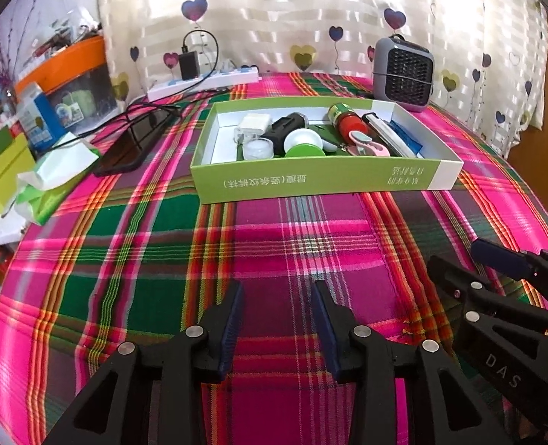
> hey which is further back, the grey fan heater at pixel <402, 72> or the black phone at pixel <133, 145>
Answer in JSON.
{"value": "grey fan heater"}
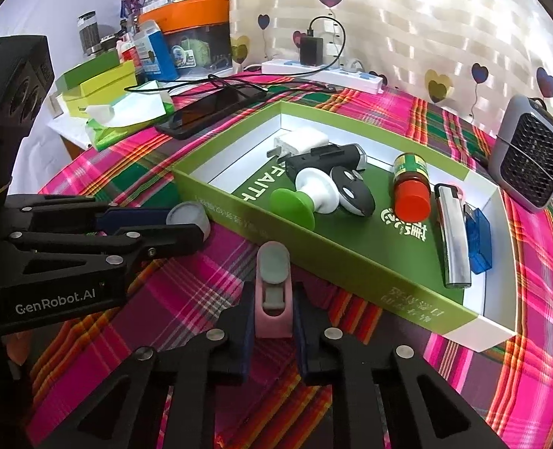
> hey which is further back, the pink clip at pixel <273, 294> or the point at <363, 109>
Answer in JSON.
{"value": "point at <363, 109>"}
